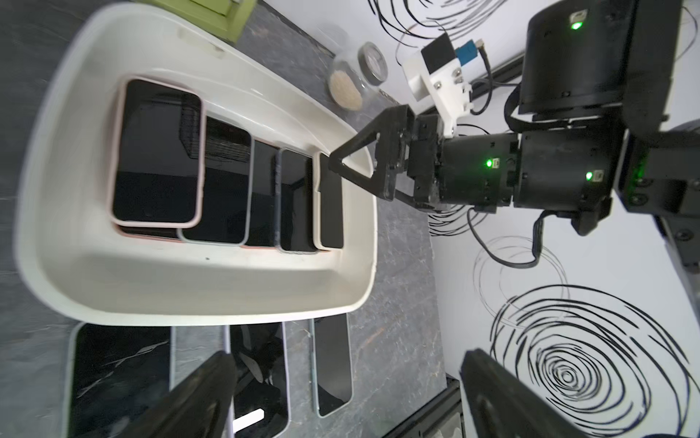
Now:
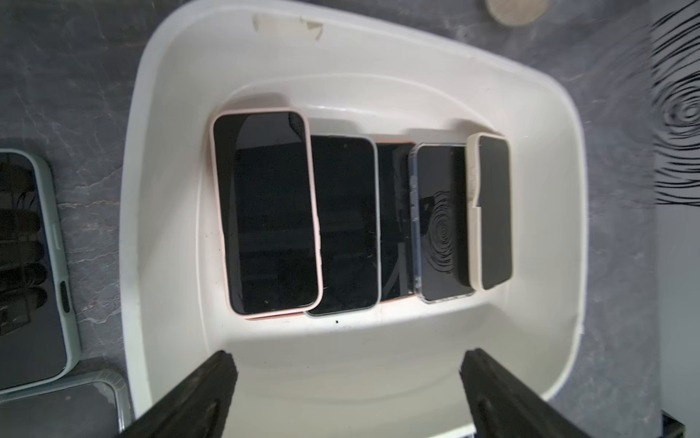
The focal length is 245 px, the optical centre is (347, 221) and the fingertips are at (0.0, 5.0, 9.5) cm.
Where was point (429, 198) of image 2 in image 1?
[289, 183]
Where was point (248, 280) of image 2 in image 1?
[132, 195]
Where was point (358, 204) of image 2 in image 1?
[236, 170]
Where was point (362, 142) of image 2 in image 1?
[244, 132]
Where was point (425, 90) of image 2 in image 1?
[289, 116]
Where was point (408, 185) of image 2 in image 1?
[275, 171]
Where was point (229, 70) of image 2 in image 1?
[151, 51]
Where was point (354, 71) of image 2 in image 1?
[242, 88]
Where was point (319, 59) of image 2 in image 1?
[219, 72]
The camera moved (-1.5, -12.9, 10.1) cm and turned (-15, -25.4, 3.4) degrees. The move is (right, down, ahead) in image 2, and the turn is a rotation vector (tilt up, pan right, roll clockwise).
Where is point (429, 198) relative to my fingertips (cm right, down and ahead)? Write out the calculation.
In image 1: (289, 183)
Lens distortion: small
Without the rotation = (289, 183) rotated by (15, 25.4, -3.4) degrees = (395, 113)
Disparity in y = 113 - 198 = -85 px
Pixels from centre = 113 - 221 = -108 px
Depth = (focal length * move down - pixels from centre * move ahead) / disparity = (245 * (-12.9) - (-108) * 10.1) / (-85) = (-3160.5 - (-1090.8)) / (-85) = -2069.7 / (-85) = 24.3 cm
Right of the camera ~ 8.2 cm
Down from the camera ~ -2.1 cm
From the fingertips = (right, down, depth) - fingertips = (8.2, -2.1, 24.3) - (0.0, 5.0, 9.5) = (8.2, -7.1, 14.8) cm
Between the fingers? no
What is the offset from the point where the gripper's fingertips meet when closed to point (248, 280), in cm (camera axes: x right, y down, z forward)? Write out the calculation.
In image 1: (132, 195)
Lens distortion: small
Without the rotation = (132, 195) rotated by (15, 25.4, -3.4) degrees = (269, 148)
Disparity in y = 148 - 280 = -132 px
Pixels from centre = 148 - 221 = -73 px
Depth = (focal length * move down - pixels from centre * move ahead) / disparity = (245 * (-12.9) - (-73) * 10.1) / (-132) = (-3160.5 - (-737.3)) / (-132) = -2423.2 / (-132) = 18.4 cm
Right of the camera ~ -7.4 cm
Down from the camera ~ 4.1 cm
From the fingertips = (right, down, depth) - fingertips = (-7.4, 4.1, 18.4) - (0.0, 5.0, 9.5) = (-7.4, -0.9, 8.9) cm
Between the fingers? no
